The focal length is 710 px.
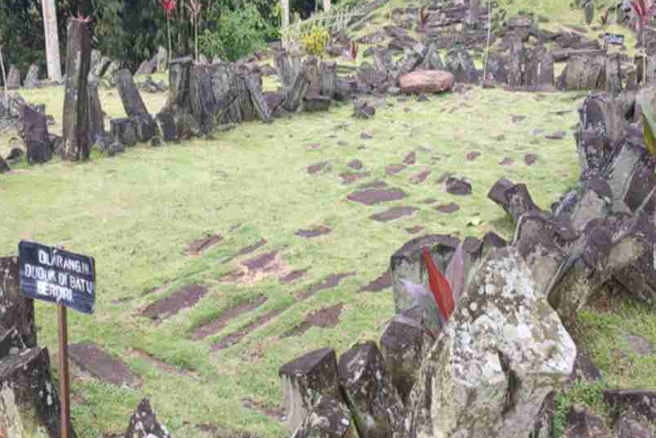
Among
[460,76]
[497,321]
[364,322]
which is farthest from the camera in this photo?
[460,76]

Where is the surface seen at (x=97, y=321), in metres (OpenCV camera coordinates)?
(-1.39, 0.62, 4.23)

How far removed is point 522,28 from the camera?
1847 cm

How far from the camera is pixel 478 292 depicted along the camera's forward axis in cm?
167

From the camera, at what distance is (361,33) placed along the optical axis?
68.9 feet

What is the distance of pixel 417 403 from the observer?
1812 millimetres

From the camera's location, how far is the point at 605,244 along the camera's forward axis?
3.88 m

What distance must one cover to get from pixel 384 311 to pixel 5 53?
17536 millimetres

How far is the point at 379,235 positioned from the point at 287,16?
1616 centimetres

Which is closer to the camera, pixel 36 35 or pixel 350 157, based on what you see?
pixel 350 157

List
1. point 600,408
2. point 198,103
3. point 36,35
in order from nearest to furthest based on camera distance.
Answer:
point 600,408 < point 198,103 < point 36,35

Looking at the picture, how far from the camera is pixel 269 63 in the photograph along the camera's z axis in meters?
15.5

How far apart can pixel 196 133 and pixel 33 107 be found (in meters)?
1.99

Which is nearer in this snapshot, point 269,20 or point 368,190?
point 368,190

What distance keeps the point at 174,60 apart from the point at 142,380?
588 cm

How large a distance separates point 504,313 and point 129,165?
658cm

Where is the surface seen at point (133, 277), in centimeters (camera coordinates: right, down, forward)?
(-135, 41, 490)

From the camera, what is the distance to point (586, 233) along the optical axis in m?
3.90

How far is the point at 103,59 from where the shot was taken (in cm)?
1377

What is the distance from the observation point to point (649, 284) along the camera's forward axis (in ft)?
13.6

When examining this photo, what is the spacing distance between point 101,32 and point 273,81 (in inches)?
322

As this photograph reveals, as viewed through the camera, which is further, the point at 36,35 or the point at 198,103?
the point at 36,35

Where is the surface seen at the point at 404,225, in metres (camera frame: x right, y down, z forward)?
(0.61, 0.05, 5.88)
